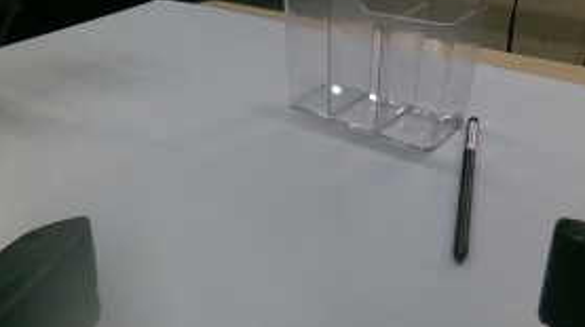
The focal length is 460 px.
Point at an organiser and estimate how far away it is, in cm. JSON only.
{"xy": [383, 20], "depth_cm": 28.0}
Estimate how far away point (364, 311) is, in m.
0.210
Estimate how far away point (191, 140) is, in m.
0.344
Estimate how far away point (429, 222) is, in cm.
25.5
